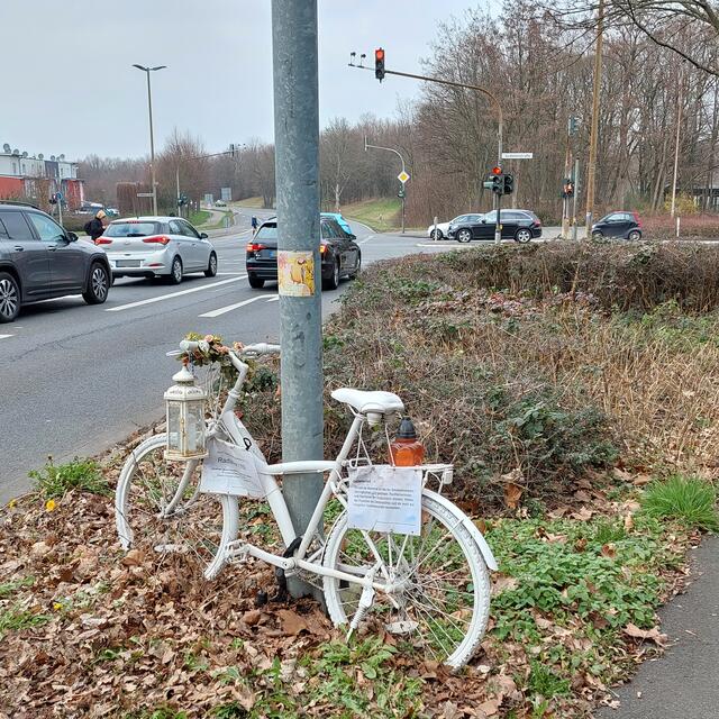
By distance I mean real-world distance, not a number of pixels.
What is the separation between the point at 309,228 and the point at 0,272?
11.0 meters

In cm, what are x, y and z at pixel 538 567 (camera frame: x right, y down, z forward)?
(82, 96, 364)

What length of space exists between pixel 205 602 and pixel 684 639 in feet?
6.63

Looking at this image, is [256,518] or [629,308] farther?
[629,308]

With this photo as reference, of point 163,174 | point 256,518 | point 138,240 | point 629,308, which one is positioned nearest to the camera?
point 256,518

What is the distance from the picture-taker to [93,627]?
10.8 ft

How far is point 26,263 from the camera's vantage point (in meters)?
13.2

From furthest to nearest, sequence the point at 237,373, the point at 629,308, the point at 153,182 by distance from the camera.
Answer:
the point at 153,182, the point at 629,308, the point at 237,373

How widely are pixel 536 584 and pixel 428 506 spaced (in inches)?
35.0

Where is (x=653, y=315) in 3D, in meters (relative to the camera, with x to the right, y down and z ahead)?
(3.29, -0.50, 8.91)

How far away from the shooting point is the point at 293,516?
342 cm

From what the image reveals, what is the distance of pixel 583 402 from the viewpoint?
18.2 ft

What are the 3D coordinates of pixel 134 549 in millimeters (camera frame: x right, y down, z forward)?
(-1121, 948, 3953)

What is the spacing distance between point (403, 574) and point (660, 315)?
672 cm

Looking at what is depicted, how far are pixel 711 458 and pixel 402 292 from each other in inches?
186

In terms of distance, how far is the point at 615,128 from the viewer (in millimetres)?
56406

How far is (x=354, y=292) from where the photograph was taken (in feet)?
32.3

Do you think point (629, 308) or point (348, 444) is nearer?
point (348, 444)

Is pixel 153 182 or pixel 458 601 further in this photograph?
pixel 153 182

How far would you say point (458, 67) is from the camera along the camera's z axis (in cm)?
5522

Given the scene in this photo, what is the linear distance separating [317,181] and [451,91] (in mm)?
53916

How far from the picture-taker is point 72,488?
16.3ft

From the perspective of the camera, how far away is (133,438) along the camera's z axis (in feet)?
20.3
